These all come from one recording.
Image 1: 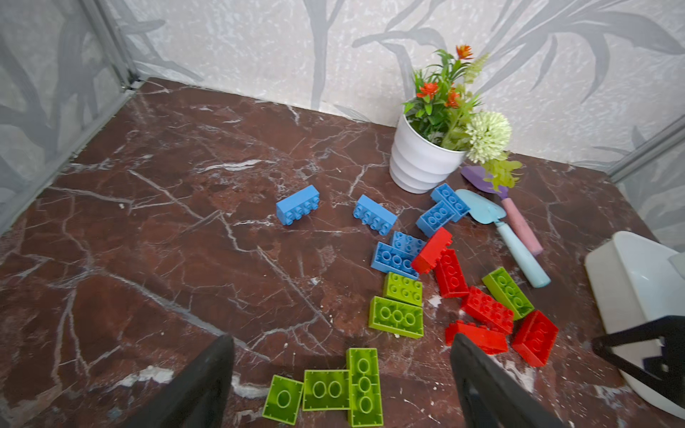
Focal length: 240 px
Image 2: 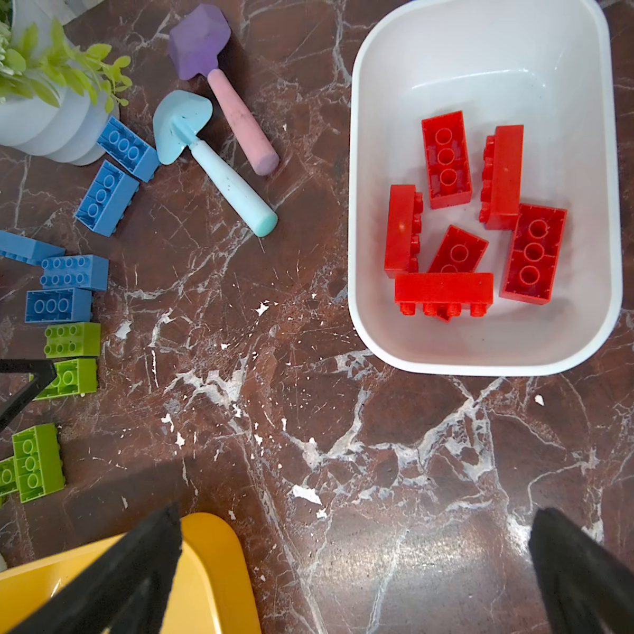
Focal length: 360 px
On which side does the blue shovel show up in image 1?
Right.
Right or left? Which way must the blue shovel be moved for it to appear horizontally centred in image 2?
Right.
